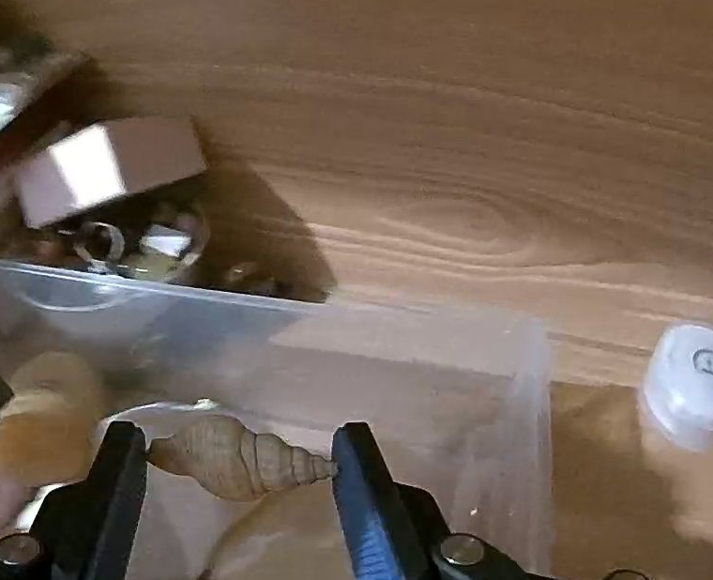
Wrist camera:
At what distance from the camera does the tan spiral seashell located at (239, 464) appear? Roughly 116 millimeters from the viewpoint.
What's the spatial distance between the tan spiral seashell located at (239, 464) and pixel (692, 448)? Close to 250 millimeters.
Tell me how far into the scene pixel (140, 316) sits, measured from the camera. Somewhere near 236 millimeters.
Could you estimate how far pixel (519, 469) is from the camera? Maybe 190 millimeters.
Estimate the distance that separates pixel (162, 6) and pixel (402, 374). They're about 206 millimeters apart.
Based on this photo, what's the distance between pixel (712, 251) and pixel (519, 469)? Around 164 millimeters.
Please tell me the depth of pixel (326, 42) as seen from the camera. Looks like 248 millimeters.
